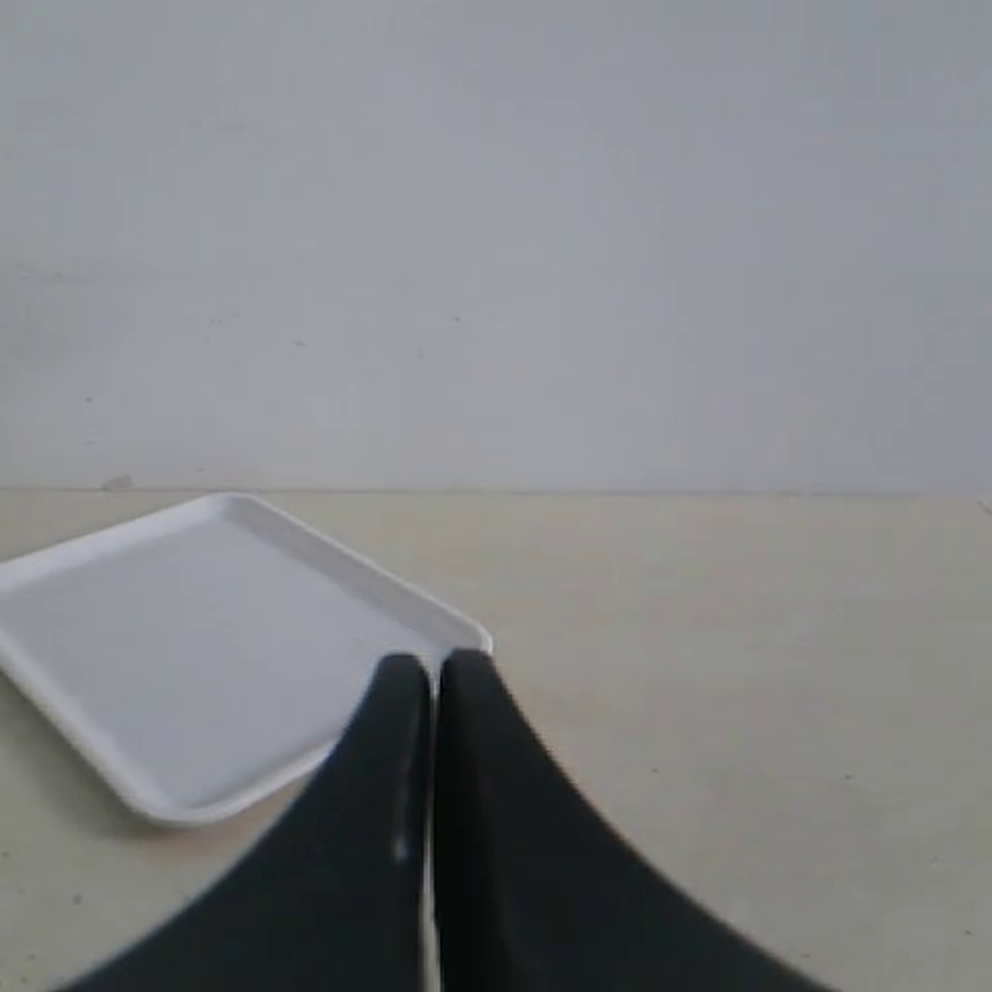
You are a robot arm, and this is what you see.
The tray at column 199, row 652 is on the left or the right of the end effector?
left
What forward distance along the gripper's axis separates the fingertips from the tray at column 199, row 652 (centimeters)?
35.8
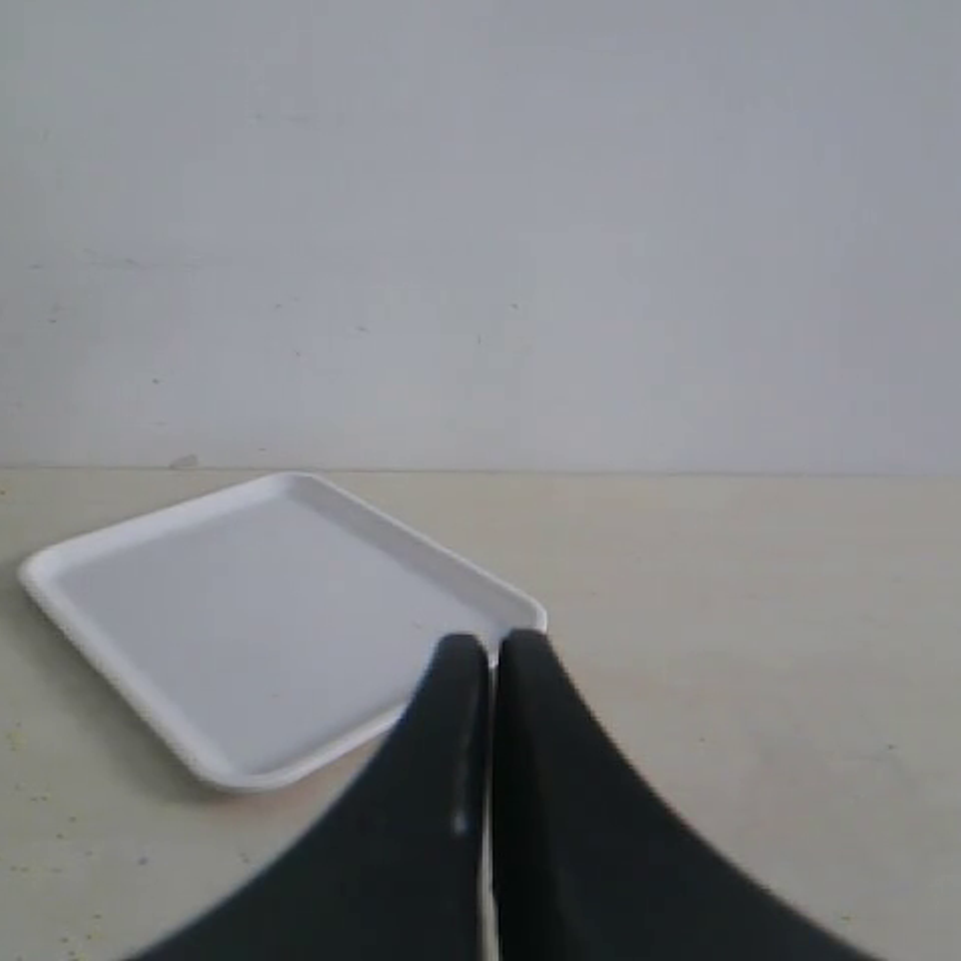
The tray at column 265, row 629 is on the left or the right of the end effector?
left
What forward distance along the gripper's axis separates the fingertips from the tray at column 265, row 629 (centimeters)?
35.2
